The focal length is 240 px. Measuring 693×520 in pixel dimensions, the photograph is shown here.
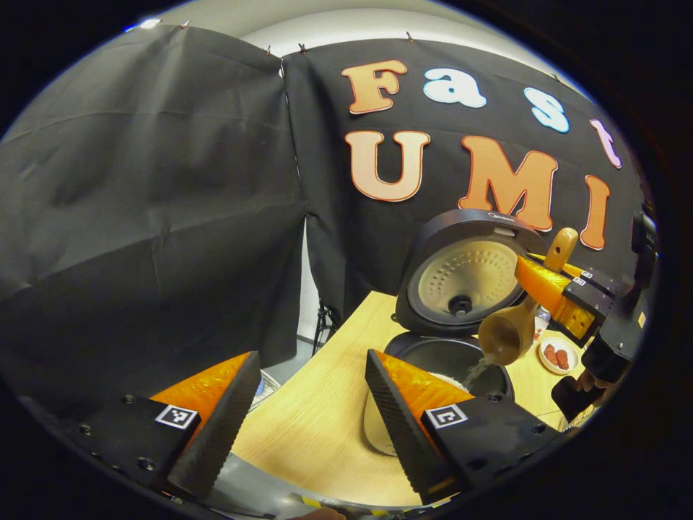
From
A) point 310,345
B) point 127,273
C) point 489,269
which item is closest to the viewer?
point 489,269

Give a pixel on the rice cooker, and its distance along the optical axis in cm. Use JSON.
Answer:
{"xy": [460, 318], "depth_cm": 37.3}

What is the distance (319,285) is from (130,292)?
2.986 ft

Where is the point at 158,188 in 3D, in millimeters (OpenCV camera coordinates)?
(-449, -206, 400)

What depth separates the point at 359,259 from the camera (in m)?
1.076

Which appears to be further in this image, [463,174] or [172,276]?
[463,174]

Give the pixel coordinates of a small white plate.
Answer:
(558,355)

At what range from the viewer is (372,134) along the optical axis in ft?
2.598

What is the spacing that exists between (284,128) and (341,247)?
697mm

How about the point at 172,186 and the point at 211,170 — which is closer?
the point at 172,186

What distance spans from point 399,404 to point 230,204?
73.6cm

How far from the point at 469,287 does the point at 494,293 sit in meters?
0.053

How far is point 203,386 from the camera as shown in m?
0.081

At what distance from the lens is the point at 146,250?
1.292 ft

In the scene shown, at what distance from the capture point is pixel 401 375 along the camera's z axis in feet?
0.366

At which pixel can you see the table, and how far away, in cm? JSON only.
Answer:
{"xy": [345, 339], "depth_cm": 61.8}

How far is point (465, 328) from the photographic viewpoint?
1.214ft

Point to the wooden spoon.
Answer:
[505, 334]

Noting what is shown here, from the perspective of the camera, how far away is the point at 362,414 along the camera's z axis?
36.3 centimetres

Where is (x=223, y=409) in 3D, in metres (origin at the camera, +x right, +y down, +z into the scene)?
(-0.049, 0.073, 0.068)

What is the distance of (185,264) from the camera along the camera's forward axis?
51.4 centimetres
